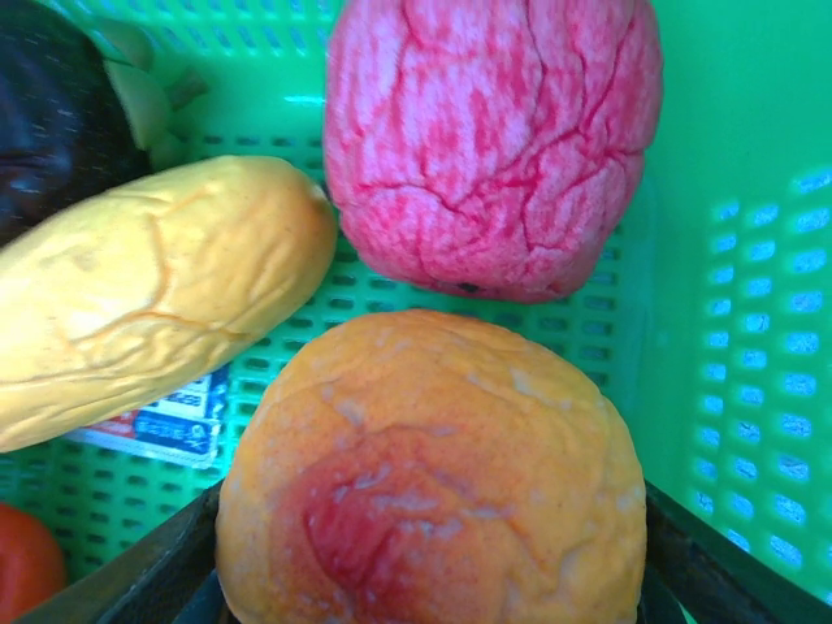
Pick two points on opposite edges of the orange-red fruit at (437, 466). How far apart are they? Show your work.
Actual size: about 6.3 cm
Edge pixels: (232, 466), (640, 466)
Apparent size = 640 - 232 = 408 px
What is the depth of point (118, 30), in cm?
12.8
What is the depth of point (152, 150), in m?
0.132
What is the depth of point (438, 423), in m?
0.071
